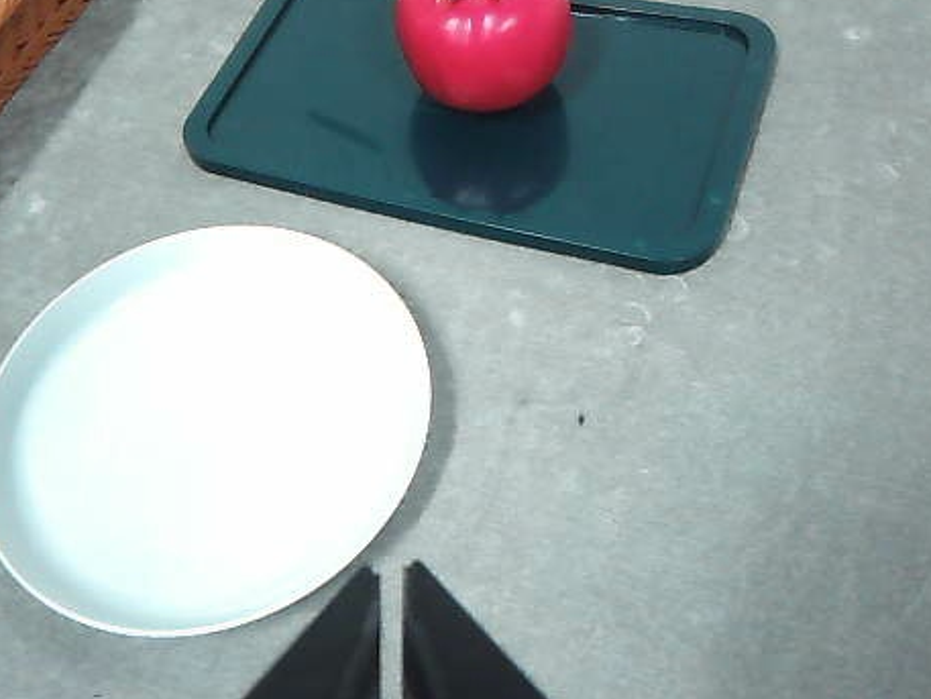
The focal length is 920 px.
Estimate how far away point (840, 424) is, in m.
0.348
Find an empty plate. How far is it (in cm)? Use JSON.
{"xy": [204, 422], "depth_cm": 38.1}
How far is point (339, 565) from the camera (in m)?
0.325
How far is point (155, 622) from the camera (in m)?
0.326
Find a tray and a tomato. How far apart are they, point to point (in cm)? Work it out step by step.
Tray: pixel (636, 155), depth ≈ 42.3 cm
Tomato: pixel (483, 21), depth ≈ 39.8 cm
Gap in the image plane ≈ 9.0 cm
Depth gap = 42.3 - 39.8 = 2.5 cm
Straight-line distance = √(gap in the image plane² + depth gap²) = √(9.0² + 2.5²) = 9.3 cm
